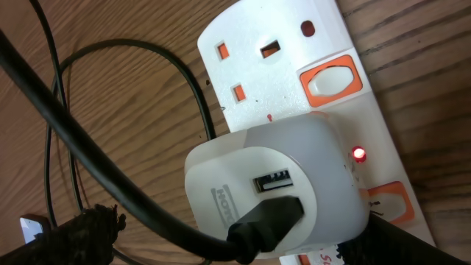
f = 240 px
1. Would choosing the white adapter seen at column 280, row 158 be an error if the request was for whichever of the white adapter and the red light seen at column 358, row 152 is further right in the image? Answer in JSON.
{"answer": "yes"}
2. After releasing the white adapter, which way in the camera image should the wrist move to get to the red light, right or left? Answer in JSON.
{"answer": "right"}
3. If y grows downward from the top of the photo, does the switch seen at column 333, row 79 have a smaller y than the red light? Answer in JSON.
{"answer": "yes"}
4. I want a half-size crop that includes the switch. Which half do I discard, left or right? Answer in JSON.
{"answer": "left"}
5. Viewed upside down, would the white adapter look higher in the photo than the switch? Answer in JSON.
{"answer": "yes"}
